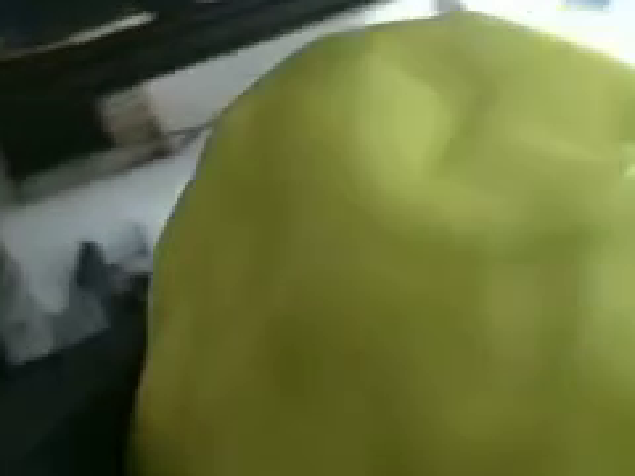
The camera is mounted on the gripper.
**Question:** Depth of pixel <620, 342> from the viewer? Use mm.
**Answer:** Close to 76 millimetres.

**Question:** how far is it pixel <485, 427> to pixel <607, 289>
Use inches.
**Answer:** 0.7 inches

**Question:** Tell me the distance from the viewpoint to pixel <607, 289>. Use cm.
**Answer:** Somewhere near 7.7 centimetres.

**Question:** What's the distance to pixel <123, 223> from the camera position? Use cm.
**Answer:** It's 455.2 centimetres away.

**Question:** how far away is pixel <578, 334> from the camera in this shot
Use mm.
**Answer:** It's 76 millimetres away.

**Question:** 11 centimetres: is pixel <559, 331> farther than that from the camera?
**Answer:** no

